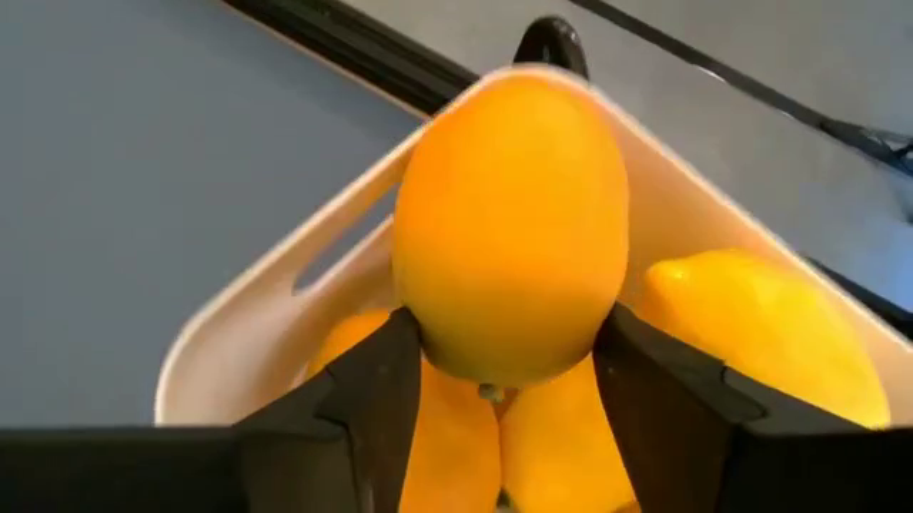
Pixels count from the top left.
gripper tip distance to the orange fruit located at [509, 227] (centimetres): 3
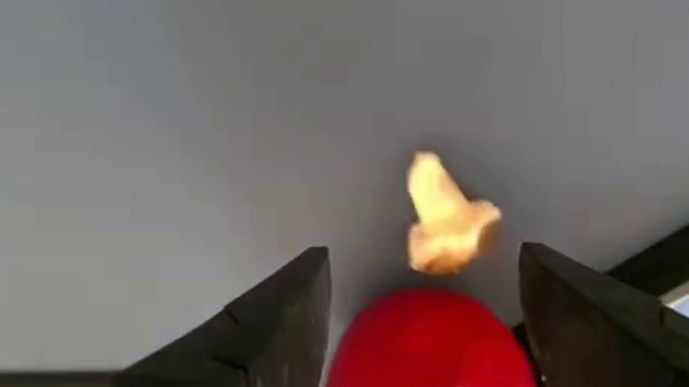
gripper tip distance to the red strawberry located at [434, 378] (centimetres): 3
